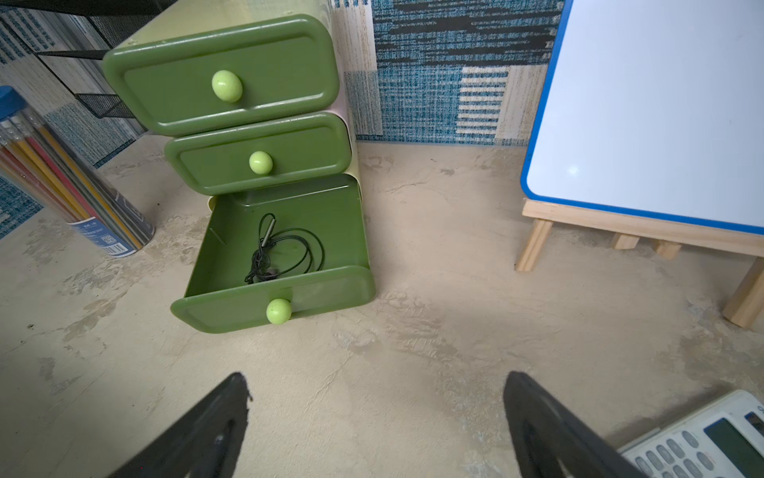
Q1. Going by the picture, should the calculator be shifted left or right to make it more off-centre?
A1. Right.

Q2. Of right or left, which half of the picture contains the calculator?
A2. Right.

